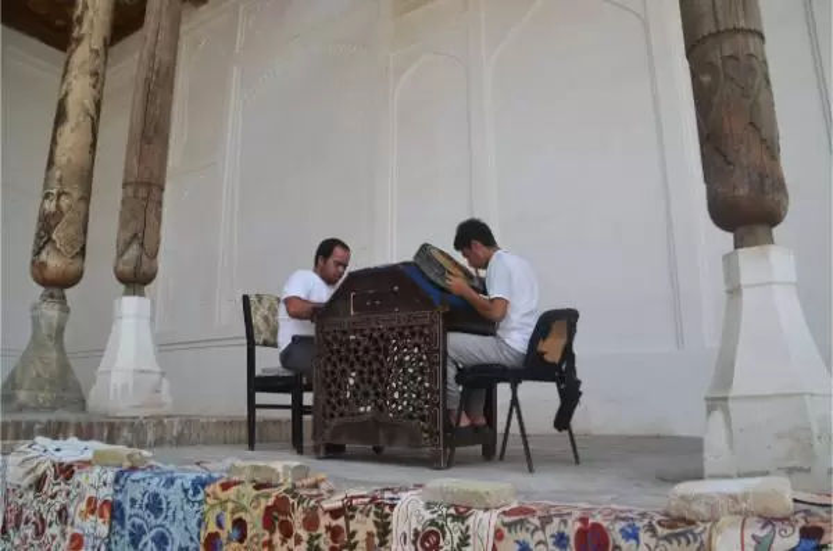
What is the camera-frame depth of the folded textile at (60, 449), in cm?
248.0
